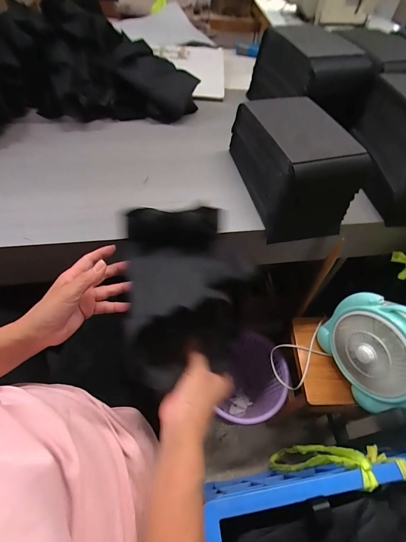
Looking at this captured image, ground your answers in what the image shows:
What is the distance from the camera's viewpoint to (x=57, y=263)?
529 mm

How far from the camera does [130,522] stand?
1.022 ft

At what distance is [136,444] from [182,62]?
3.545 ft

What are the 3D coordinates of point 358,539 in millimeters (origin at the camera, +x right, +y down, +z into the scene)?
(222, 383, 398)

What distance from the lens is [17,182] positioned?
1.978 ft

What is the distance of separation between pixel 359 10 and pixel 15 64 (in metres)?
1.249

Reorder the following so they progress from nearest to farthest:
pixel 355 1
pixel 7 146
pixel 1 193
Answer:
pixel 1 193
pixel 7 146
pixel 355 1

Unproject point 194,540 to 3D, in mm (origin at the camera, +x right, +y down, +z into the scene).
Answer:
(-8, 261, 270)

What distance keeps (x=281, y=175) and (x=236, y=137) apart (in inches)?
8.16

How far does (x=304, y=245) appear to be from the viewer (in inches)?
23.13

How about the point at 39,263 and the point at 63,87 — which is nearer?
the point at 39,263

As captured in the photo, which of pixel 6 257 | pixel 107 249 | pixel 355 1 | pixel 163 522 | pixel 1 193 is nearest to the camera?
pixel 163 522

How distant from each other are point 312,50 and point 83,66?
55.8cm

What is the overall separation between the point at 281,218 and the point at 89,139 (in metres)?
0.505

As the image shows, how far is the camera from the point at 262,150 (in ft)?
1.906

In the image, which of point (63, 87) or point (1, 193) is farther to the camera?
point (63, 87)

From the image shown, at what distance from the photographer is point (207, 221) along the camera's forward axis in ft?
1.378

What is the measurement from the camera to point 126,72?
0.664 meters

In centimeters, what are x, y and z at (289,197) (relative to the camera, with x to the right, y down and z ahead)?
(15.8, -13.6, 51.3)

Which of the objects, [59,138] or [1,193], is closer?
[1,193]

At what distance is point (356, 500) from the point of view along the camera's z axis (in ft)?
1.477

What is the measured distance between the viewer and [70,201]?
0.577m

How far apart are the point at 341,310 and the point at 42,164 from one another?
2.541 feet
